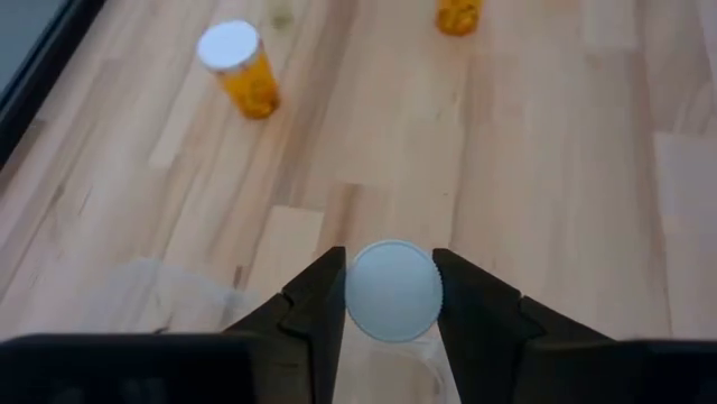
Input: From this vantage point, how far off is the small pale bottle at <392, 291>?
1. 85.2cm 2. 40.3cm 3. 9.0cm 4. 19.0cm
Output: 3. 9.0cm
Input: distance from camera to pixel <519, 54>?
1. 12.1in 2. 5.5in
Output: 1. 12.1in
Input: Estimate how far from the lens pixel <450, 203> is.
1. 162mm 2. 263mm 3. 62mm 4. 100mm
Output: 2. 263mm
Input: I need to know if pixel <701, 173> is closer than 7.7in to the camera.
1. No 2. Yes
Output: 1. No
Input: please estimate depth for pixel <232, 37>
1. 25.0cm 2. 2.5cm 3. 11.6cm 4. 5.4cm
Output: 1. 25.0cm
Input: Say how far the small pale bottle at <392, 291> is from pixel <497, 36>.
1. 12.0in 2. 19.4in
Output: 1. 12.0in
